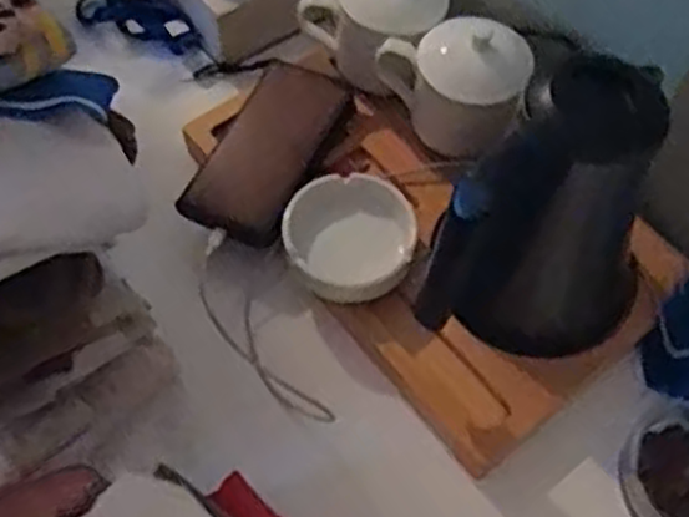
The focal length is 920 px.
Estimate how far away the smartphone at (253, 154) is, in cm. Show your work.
Opposite edges: (316, 71), (220, 230)
Physical span across the view ≈ 15.1 cm
Apparent span = √((316 - 220)² + (230 - 71)²) = 186 px
Depth = focal length × physical span / apparent span = 920 × 15.1 / 186 = 74.7 cm
